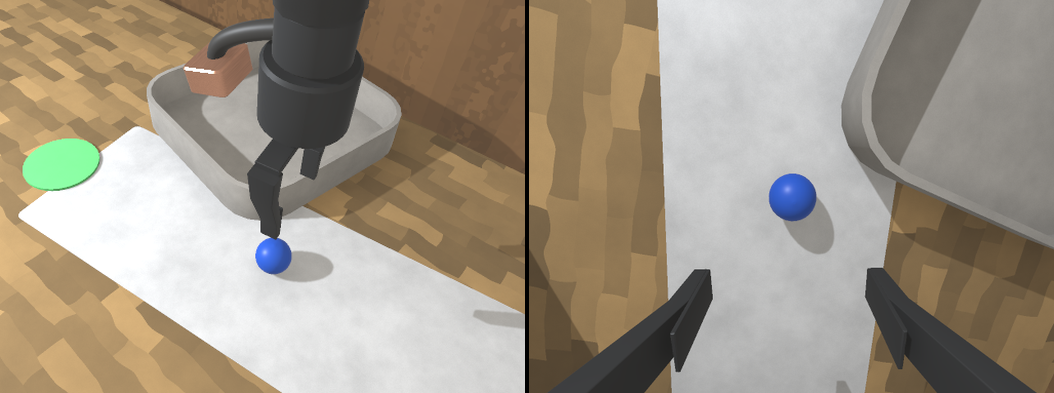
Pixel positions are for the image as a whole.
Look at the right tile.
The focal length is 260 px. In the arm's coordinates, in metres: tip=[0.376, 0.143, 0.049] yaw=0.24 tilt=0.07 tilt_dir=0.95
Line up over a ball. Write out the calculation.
Ball: at (792, 197)
Spot straight below the gripper: (782, 218)
Gap right in the image ≈ 0.008 m
Gap up in the image ≈ 0.022 m
Image right, in the arm's axes = (cos(yaw), sin(yaw)) = (cos(0.24), sin(0.24)) = (0.971, 0.238)
Image up, in the arm's axes = (-sin(yaw), cos(yaw)) = (-0.238, 0.971)
Move = gap right × image right + gap up × image up = 0.008 × (0.971, 0.238) + 0.022 × (-0.238, 0.971) = (0.003, 0.023) m
Target = tip + move = (0.376, 0.143) + (0.003, 0.023) = (0.379, 0.166) m
Length of the move = √(0.003² + 0.023²) = 0.023 m
Lined up before the move (within 0.02 m)? 0.023 ≥ 0.02, so no
